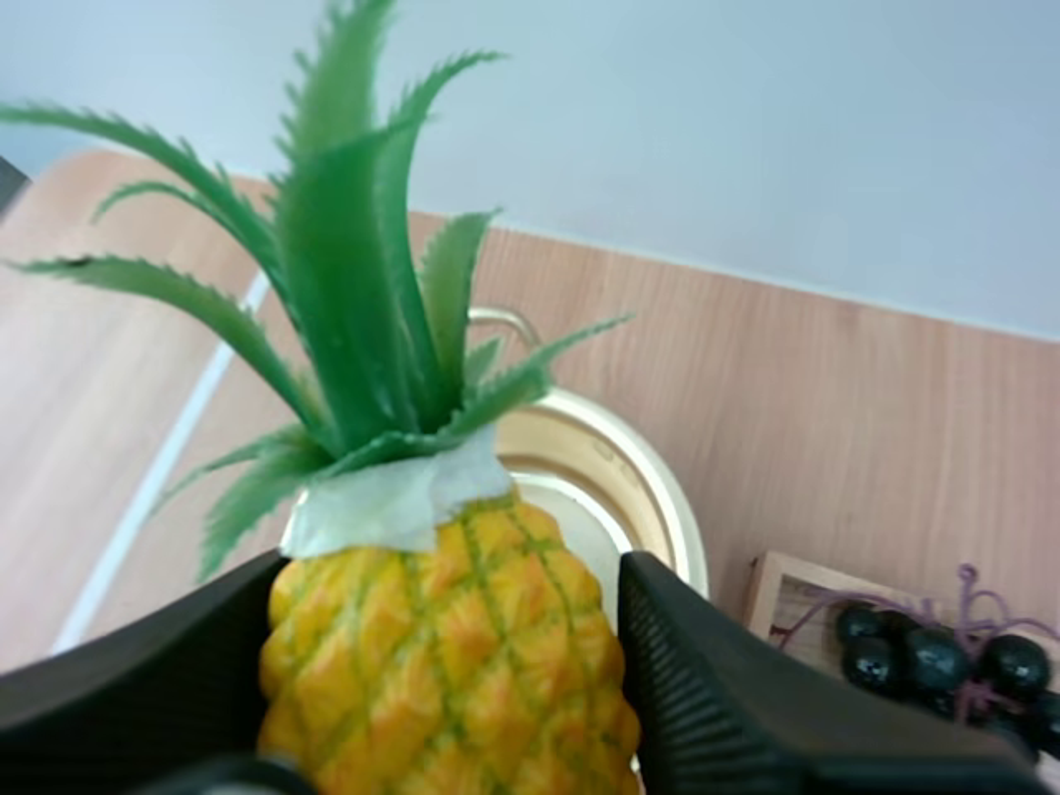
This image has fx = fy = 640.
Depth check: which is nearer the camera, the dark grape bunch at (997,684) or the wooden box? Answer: the dark grape bunch
